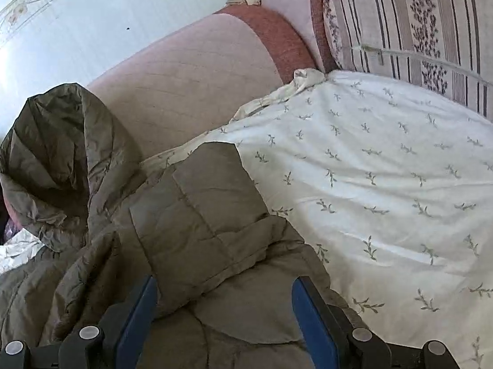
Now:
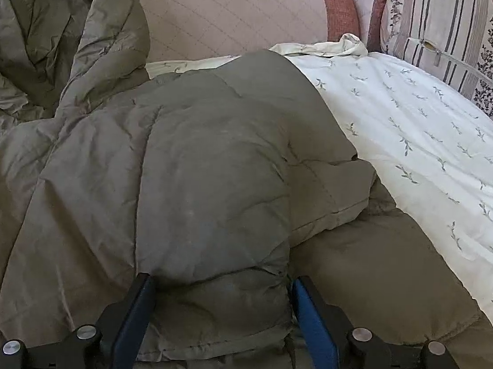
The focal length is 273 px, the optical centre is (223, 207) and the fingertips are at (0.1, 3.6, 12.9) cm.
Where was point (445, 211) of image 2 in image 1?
[363, 228]
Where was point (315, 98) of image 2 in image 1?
[237, 176]
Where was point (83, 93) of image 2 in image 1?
[101, 205]
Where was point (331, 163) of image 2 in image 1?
[234, 231]
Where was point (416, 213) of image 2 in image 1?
[330, 239]
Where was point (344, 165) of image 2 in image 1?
[245, 229]
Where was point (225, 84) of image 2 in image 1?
[177, 186]
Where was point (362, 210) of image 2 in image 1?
[261, 256]
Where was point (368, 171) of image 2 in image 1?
[269, 225]
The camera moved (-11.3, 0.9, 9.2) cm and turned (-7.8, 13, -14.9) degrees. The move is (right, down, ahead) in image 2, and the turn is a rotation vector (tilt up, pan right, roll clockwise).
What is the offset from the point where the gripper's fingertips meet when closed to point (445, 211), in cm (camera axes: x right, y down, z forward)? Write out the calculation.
Match in image 1: (363, 228)
Lens distortion: too large to triangulate
Estimated depth: about 17.2 cm
Right of the camera: about 18.6 cm
Down from the camera: about 0.3 cm
From the fingertips = (right, down, depth) - fingertips = (18.6, 0.3, 17.2) - (0.1, 3.6, 12.9) = (18.5, -3.3, 4.3) cm
Between the fingers? no
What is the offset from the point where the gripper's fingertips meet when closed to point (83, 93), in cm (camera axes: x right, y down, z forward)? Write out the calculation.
Match in image 1: (101, 205)
Lens distortion: too large to triangulate
Estimated depth: about 25.5 cm
Right of the camera: about -15.6 cm
Down from the camera: about -12.8 cm
From the fingertips = (right, down, depth) - fingertips = (-15.6, -12.8, 25.5) - (0.1, 3.6, 12.9) = (-15.7, -16.4, 12.6) cm
Between the fingers? no
